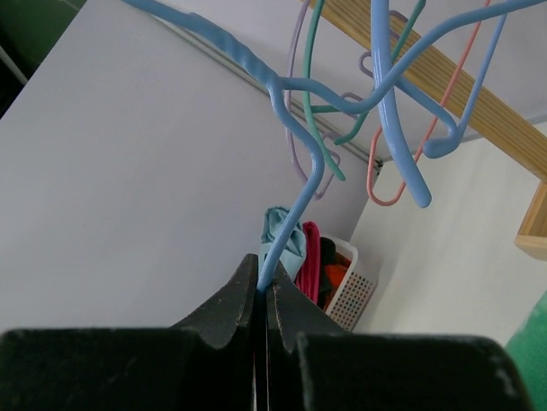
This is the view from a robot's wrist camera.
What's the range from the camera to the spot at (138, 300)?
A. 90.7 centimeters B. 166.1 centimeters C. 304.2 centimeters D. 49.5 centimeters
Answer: A. 90.7 centimeters
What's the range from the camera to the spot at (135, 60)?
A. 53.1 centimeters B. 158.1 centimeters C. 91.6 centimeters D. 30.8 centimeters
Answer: C. 91.6 centimeters
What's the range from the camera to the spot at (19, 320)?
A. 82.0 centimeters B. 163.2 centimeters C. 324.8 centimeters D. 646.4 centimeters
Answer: A. 82.0 centimeters
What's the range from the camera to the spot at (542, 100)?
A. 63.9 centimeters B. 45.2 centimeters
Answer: A. 63.9 centimeters
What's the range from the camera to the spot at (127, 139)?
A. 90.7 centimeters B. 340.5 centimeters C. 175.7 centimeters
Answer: A. 90.7 centimeters
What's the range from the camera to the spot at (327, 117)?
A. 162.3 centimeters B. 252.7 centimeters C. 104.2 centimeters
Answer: C. 104.2 centimeters
